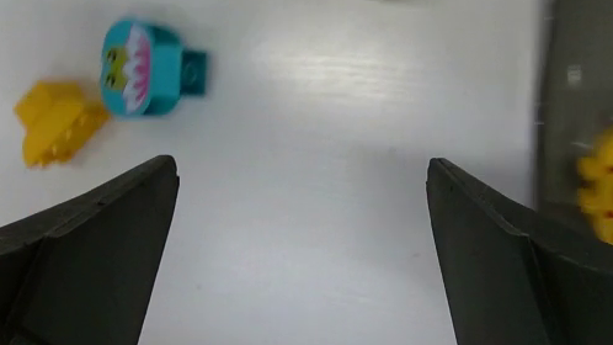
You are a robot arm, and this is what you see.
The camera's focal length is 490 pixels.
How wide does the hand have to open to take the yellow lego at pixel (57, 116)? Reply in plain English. The span of the yellow lego at pixel (57, 116) from edge to edge is 6 cm.
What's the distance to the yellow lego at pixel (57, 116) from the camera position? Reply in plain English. The z-distance from the camera to the yellow lego at pixel (57, 116) is 32 cm.
